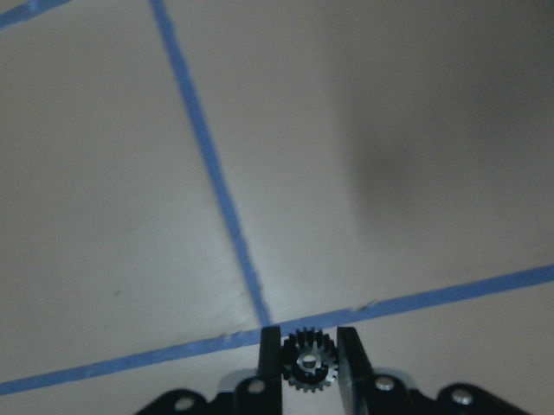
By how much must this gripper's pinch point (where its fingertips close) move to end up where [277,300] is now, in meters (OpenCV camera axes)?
(-0.013, 0.001, 0.095)

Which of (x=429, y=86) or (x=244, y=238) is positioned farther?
(x=244, y=238)

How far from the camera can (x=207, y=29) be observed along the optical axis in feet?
0.764

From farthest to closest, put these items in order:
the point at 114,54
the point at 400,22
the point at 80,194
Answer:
1. the point at 80,194
2. the point at 114,54
3. the point at 400,22

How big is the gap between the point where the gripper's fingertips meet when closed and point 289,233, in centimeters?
9.6

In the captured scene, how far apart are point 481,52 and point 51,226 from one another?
28.5 cm

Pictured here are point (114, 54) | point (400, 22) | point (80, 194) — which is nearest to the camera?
point (400, 22)

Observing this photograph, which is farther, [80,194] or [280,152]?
[80,194]

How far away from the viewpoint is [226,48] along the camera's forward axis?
0.233 metres

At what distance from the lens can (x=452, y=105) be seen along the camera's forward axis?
219 millimetres

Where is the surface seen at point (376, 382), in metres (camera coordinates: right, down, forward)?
(0.028, 0.049, 0.113)

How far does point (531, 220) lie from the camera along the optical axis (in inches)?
8.74

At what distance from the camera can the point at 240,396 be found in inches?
4.43

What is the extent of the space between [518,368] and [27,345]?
333 millimetres

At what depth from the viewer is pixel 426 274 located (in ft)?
0.777

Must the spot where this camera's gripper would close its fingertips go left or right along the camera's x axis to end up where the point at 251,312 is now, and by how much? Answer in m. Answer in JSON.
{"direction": "left", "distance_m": 0.029}

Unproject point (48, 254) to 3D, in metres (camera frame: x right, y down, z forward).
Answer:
(-0.159, 0.033, 0.278)

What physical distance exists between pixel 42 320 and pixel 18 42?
0.189 meters

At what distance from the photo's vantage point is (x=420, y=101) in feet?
0.724

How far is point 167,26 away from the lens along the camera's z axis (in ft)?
0.775

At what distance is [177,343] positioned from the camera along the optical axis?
0.273m

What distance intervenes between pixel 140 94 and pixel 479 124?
19.7 centimetres

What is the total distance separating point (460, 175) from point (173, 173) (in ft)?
0.555

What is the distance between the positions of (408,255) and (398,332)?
49 millimetres

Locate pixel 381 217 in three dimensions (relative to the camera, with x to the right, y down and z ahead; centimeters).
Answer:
(6.0, 0.6, 23.5)

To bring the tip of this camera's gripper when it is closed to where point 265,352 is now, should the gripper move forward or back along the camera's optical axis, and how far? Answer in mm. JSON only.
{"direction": "back", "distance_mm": 23}

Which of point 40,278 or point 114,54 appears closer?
point 114,54
